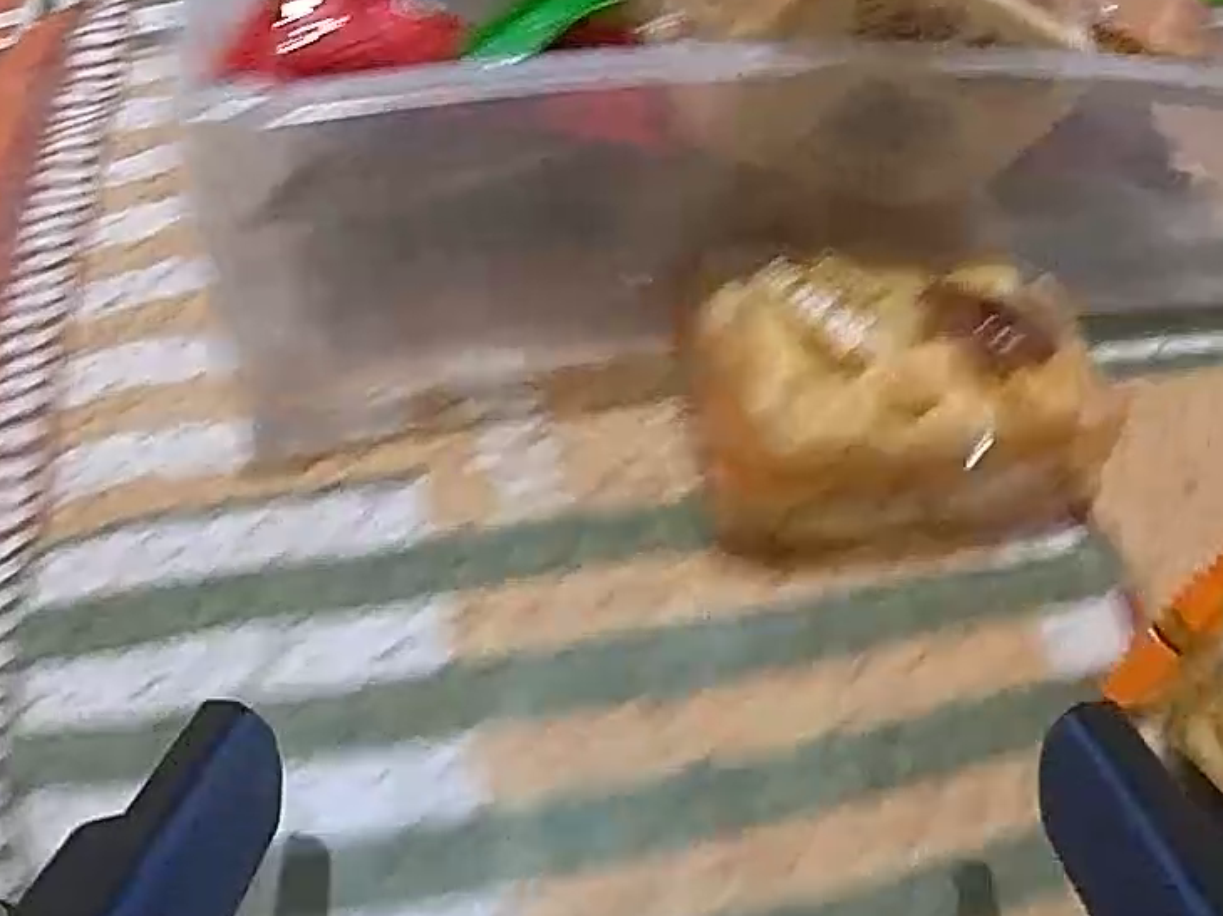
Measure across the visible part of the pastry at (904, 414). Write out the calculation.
Actual size: about 5.4 cm
Endpoints: (885, 257), (921, 548)
Size in pixels = sqrt((921 - 885)^2 + (548 - 257)^2) = 293 px
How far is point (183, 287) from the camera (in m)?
0.204
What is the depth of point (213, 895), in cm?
8.8
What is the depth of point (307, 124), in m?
0.134
